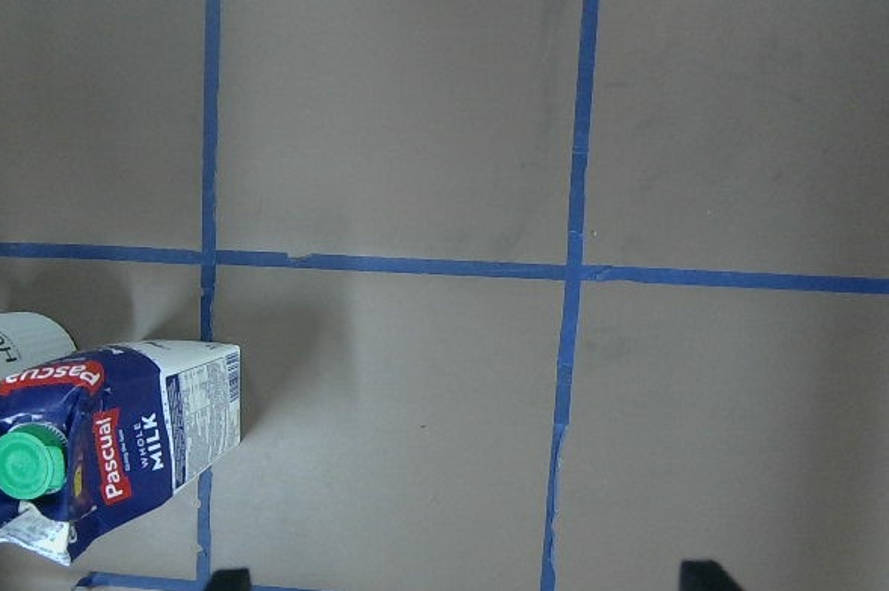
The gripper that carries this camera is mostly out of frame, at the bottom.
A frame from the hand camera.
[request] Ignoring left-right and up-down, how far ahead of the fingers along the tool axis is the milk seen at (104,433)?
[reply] Approx. 17 cm.
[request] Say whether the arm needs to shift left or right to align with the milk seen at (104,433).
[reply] I'm going with left.
